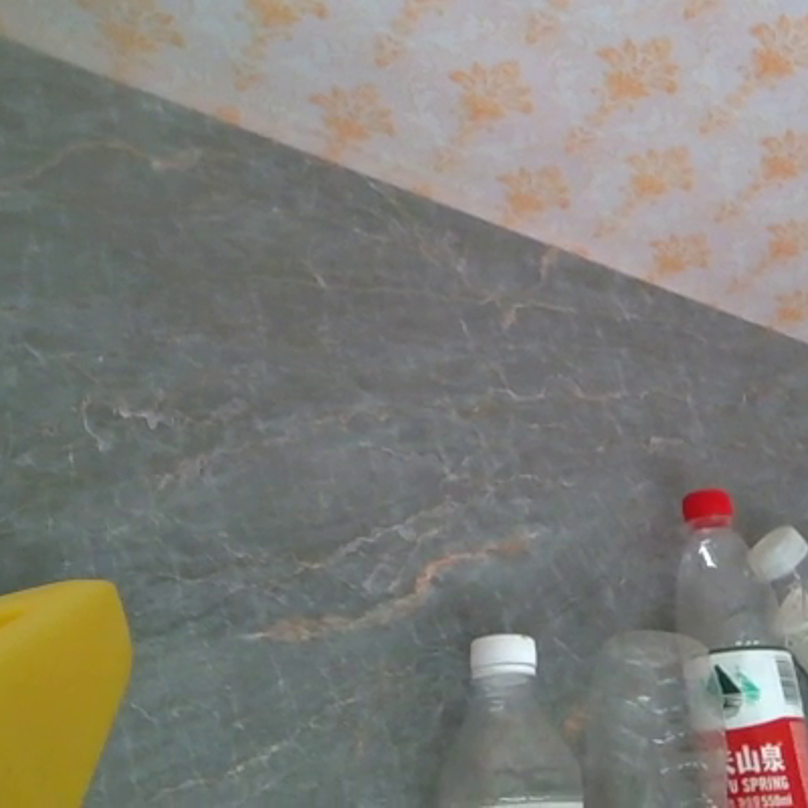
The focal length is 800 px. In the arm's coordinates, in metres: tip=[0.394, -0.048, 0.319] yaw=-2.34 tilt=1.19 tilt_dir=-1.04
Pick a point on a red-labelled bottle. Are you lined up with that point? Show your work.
Red-labelled bottle: pixel (724, 600)
Where the gripper would land if it went straight down: below the picture
Offset right in the picture ≈ 0.306 m
Offset up in the picture ≈ 0.125 m
Picture right, in the arm's axes = (cos(yaw), sin(yaw)) = (cos(-2.34), sin(-2.34)) = (-0.696, -0.718)
Picture up, in the arm's axes = (-sin(yaw), cos(yaw)) = (0.718, -0.696)
Move = offset right · picture right + offset up · picture up = 0.306 · (-0.696, -0.718) + 0.125 · (0.718, -0.696) = (-0.123, -0.307) m
Goal = tip + move = (0.394, -0.048) + (-0.123, -0.307) = (0.271, -0.355) m
Length of the move = √((-0.123)² + (-0.307)²) = 0.331 m
Lined up (within 0.02 m)? 0.331 ≥ 0.02, so no
